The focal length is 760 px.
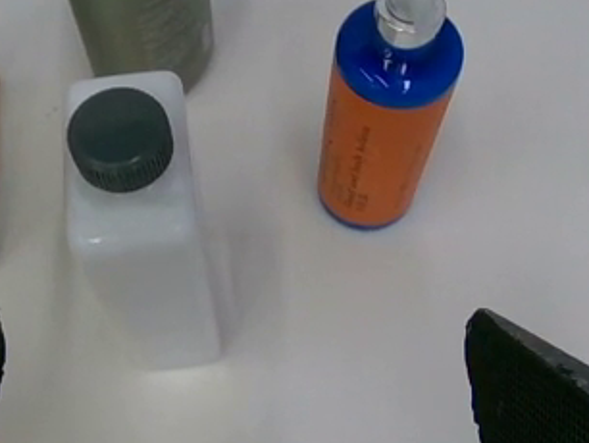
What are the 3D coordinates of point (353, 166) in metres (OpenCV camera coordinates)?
(0.029, -0.027, 0.376)

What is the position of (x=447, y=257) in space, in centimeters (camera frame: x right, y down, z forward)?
(8.6, 2.0, 43.2)

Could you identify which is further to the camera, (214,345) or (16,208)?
(16,208)

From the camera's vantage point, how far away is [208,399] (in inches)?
15.47

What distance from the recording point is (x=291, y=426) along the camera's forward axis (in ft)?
1.276

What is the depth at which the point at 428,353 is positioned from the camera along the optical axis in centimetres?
40.8

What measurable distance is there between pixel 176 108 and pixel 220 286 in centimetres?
16.4

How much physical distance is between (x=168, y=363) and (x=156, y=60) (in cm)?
17.0

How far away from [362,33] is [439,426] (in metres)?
0.203

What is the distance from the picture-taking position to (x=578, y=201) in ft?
1.476

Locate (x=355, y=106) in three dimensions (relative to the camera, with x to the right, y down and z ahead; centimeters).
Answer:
(2.6, -5.0, 33.4)

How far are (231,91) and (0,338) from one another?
0.346 meters

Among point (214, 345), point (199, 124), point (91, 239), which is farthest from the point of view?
point (199, 124)

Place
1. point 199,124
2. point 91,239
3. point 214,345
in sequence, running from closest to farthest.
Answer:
point 91,239
point 214,345
point 199,124

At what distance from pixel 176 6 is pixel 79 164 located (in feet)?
0.583

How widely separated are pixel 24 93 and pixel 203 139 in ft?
0.397

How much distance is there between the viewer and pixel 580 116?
0.475 metres

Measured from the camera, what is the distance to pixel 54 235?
1.409ft

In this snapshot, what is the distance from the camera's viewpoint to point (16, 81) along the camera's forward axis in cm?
47.4

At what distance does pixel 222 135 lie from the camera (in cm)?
46.2

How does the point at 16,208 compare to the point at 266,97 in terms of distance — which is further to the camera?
the point at 266,97

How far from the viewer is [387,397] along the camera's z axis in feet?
1.304

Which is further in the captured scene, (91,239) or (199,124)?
(199,124)
